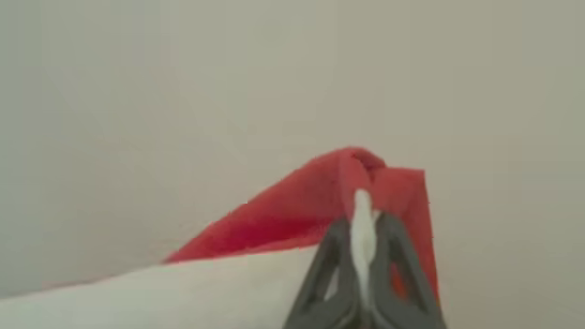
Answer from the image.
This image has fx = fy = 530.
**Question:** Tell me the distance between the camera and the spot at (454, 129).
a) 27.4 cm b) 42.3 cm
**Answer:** a)

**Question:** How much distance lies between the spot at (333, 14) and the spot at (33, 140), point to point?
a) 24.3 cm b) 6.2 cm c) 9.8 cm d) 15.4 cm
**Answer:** a)

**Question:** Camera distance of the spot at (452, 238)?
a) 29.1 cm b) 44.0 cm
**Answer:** a)

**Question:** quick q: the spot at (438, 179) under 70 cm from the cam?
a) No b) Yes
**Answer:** b)

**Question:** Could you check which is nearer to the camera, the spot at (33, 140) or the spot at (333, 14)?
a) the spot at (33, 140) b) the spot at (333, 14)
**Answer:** b)

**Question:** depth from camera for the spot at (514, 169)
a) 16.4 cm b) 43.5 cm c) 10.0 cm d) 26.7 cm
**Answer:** d)

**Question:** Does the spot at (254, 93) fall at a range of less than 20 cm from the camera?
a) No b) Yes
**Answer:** a)

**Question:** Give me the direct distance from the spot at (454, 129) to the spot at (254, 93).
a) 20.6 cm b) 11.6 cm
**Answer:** b)

